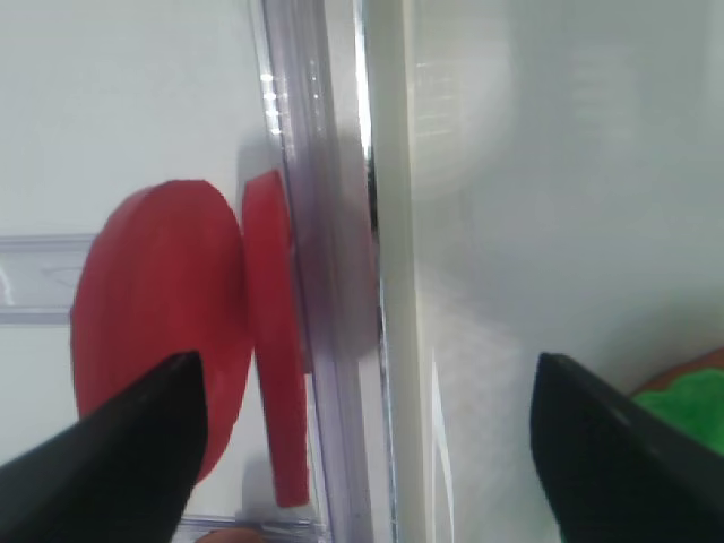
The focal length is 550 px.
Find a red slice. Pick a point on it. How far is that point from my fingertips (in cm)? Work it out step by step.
Where the fingertips would meet: pixel (368, 374), depth: about 12.1 cm
Red slice: pixel (265, 217), depth: about 12.1 cm
Ahead = object depth - fingertip depth = 12.1 - 12.1 = 0.0 cm
Right of the fingertips: about -2.2 cm
Down from the fingertips: about -3.4 cm
Distance = sqrt(ahead^2 + right^2 + down^2) = sqrt(0.0^2 + (-2.2)^2 + (-3.4)^2) = 4.0 cm
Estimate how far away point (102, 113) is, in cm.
18.3
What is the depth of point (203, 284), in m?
0.152
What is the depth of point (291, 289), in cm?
11.4
